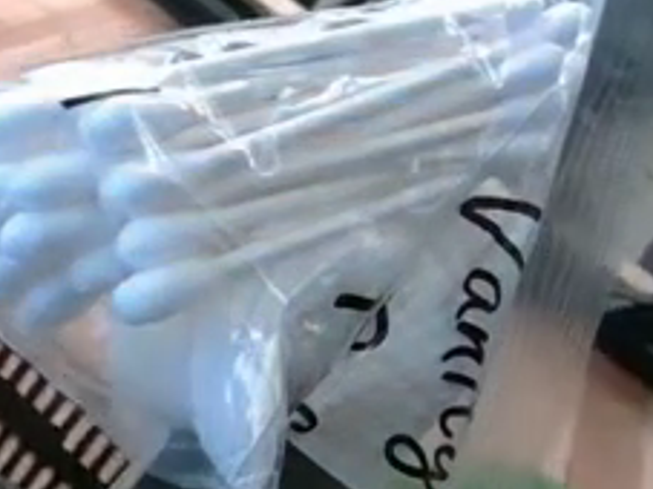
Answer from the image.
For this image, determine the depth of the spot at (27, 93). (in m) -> The spot at (27, 93) lies at roughly 0.094m from the camera.
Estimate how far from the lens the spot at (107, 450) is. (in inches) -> The spot at (107, 450) sits 10.1in from the camera.
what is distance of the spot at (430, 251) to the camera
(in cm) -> Along the camera's viewing axis, the spot at (430, 251) is 11.0cm out.
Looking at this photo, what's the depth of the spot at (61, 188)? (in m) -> The camera is separated from the spot at (61, 188) by 0.091m.
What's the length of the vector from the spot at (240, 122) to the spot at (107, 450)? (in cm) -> A string stretched from the spot at (240, 122) to the spot at (107, 450) would measure 18.1cm.
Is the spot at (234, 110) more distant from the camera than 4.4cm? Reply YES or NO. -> YES
